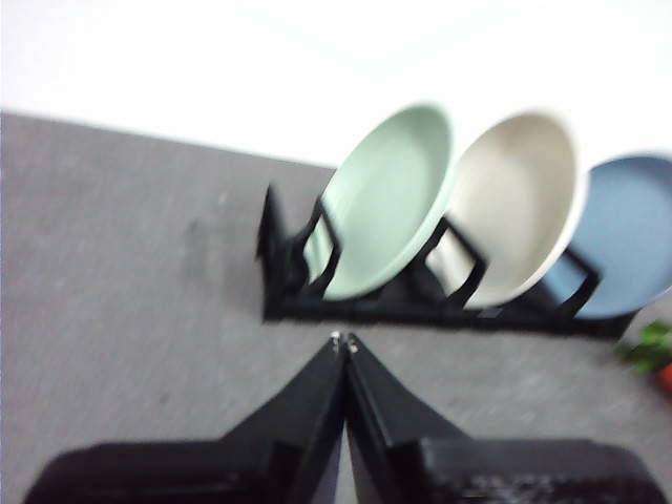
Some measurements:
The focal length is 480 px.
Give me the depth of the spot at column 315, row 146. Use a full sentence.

The spot at column 315, row 146 is at a depth of 31.8in.

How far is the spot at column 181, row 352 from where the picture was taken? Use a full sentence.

From the lens, the spot at column 181, row 352 is about 14.2in away.

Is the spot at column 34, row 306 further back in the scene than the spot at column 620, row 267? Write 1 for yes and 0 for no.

0

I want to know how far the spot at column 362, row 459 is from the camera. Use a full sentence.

From where the picture was taken, the spot at column 362, row 459 is about 3.8in away.

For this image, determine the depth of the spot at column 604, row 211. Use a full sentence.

Along the camera's viewing axis, the spot at column 604, row 211 is 22.3in out.

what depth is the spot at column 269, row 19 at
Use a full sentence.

The spot at column 269, row 19 sits 27.3in from the camera.

